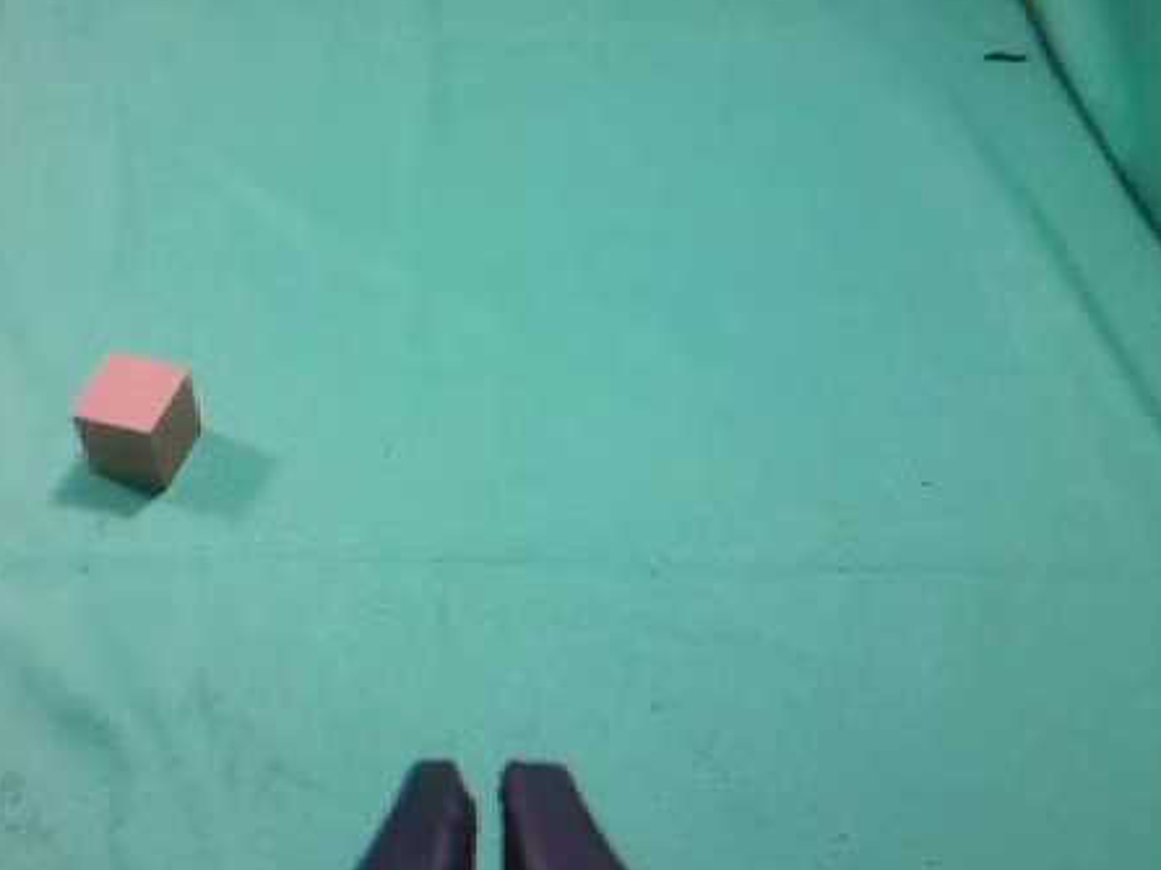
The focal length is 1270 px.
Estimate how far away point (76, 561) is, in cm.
43.6
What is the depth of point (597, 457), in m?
0.462
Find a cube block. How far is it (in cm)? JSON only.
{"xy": [139, 412], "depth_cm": 44.0}
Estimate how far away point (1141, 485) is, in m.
0.443
